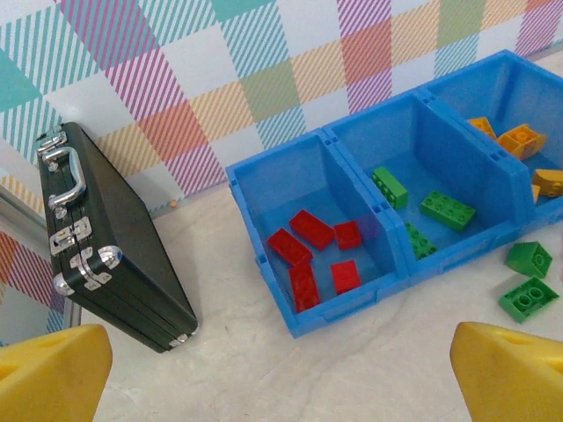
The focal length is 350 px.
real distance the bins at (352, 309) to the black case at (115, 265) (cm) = 26.5
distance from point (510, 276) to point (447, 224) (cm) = 9.8
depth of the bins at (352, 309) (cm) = 41.1
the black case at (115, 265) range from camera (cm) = 31.7
